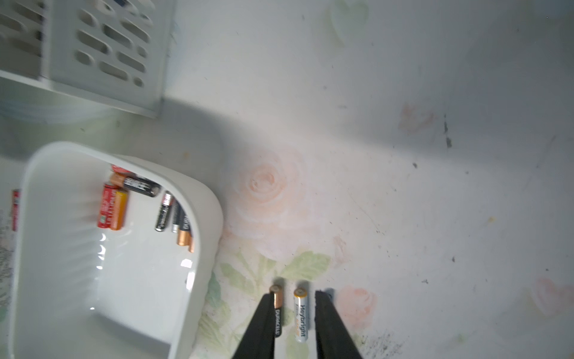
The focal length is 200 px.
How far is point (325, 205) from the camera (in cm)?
20.3
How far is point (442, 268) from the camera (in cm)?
19.4
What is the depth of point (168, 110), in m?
0.216
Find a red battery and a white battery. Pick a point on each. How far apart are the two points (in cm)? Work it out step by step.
Red battery: pixel (108, 195), depth ≈ 21.9 cm
White battery: pixel (300, 294), depth ≈ 20.6 cm
Difference in the image plane ≈ 22.8 cm
Depth difference = 21.9 − 20.6 = 1.3 cm
Distance = √(difference in the image plane² + depth difference²) = √(22.8² + 1.3²) = 22.8 cm
